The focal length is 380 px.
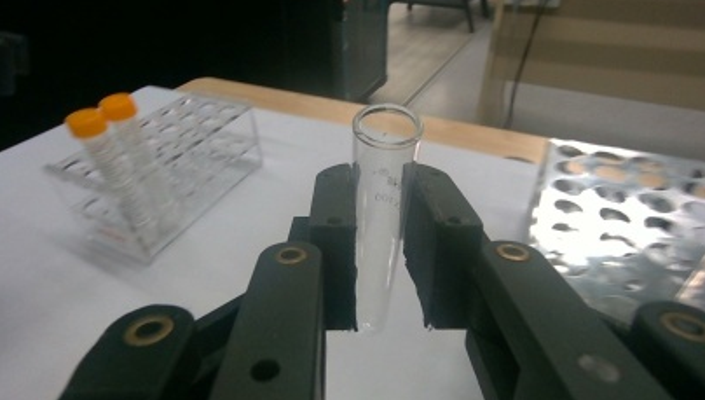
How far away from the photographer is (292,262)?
2.77 inches

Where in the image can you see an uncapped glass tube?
(383, 208)

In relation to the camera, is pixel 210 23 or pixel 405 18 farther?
pixel 405 18

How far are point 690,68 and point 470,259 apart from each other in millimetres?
1539

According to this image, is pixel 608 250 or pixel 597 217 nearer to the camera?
pixel 608 250

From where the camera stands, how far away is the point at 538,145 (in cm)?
45.5

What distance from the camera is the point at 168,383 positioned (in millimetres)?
49

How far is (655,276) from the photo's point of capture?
0.18 meters

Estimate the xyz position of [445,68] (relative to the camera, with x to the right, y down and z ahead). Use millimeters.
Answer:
(612, -858, 2482)

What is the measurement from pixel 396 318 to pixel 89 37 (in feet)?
3.42

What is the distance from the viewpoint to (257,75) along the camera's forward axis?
1.45m

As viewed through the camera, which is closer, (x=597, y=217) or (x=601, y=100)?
(x=597, y=217)

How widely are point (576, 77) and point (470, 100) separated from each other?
0.81m

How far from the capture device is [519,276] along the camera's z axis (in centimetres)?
6.6

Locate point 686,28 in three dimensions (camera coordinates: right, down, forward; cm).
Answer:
(98.1, -50.2, 111.0)

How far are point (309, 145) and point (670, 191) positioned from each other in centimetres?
32.3

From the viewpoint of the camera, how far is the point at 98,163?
9.94 inches

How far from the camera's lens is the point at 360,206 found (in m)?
0.09
